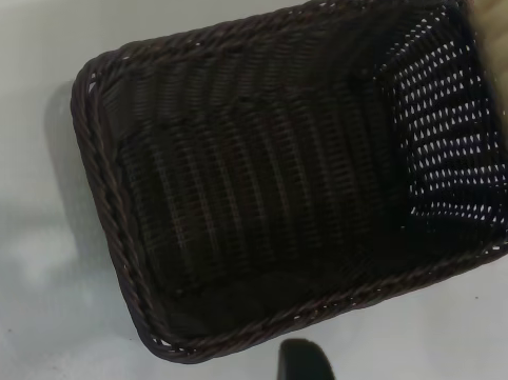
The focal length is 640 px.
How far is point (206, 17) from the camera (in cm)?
51.1
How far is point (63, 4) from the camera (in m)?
0.481
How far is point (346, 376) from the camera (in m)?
0.539
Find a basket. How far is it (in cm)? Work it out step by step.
Pixel: (110, 201)
Edge pixels: (258, 15), (336, 315)
Size in pixels = sqrt((336 - 258)**2 + (315 - 15)**2) = 310 px
Physical size ~ 19.7 cm
Distance = focal length * physical size / size in pixels = 640 * 19.7 / 310 = 40.7 cm
